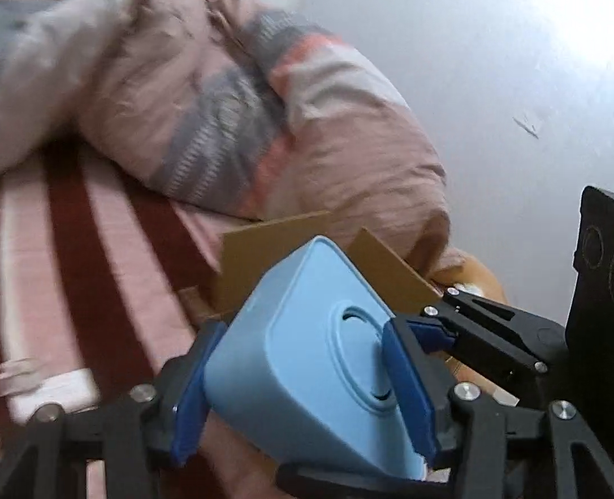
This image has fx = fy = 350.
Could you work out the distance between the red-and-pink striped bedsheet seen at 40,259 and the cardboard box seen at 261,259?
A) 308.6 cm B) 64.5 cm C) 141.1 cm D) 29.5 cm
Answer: D)
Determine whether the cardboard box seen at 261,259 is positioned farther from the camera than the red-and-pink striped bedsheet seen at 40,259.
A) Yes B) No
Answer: B)
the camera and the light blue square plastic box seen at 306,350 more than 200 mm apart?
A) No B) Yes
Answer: A)
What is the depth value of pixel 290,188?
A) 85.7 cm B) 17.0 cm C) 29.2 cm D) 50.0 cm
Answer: D)
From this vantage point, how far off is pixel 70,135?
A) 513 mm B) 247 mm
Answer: A)
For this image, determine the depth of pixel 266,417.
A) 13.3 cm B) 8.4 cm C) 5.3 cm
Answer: B)
